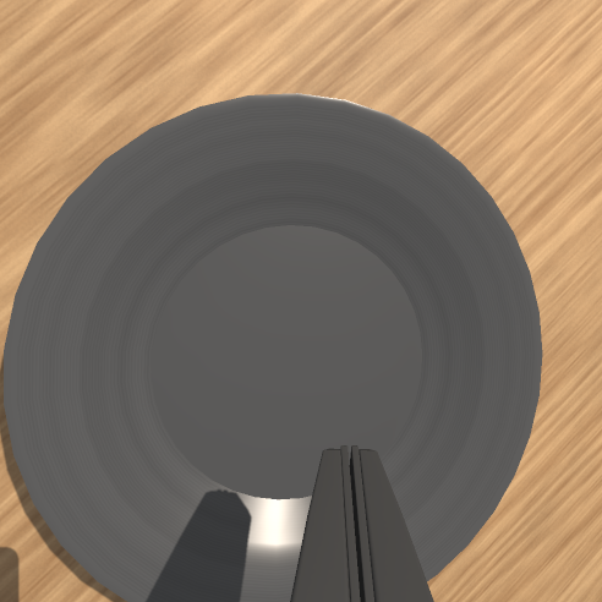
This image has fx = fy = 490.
Find the depth of the plate @ (266, 351).
1) 16.7 centimetres
2) 24.6 centimetres
1
dist the plate @ (266, 351) to the surface at (471, 81)?
1) 8.3 centimetres
2) 19.5 centimetres
3) 29.8 centimetres
4) 12.7 centimetres
4
Has the surface at (261, 89) got more than 7.4 centimetres of space between it and the camera?
1) No
2) Yes
2
What's the depth to the surface at (471, 81)?
1) 18.4 centimetres
2) 11.3 centimetres
3) 30.0 centimetres
1
What's the range from the camera to the surface at (217, 341)?
1) 32.7 centimetres
2) 65.4 centimetres
3) 16.3 centimetres
3
How much further from the camera does the surface at (546, 289) appear to be than the surface at (313, 6)?
1) 4.6 centimetres
2) 2.7 centimetres
2
Need depth of the surface at (487, 98) from the camera.
1) 76.7 centimetres
2) 29.8 centimetres
3) 47.8 centimetres
4) 18.6 centimetres
4
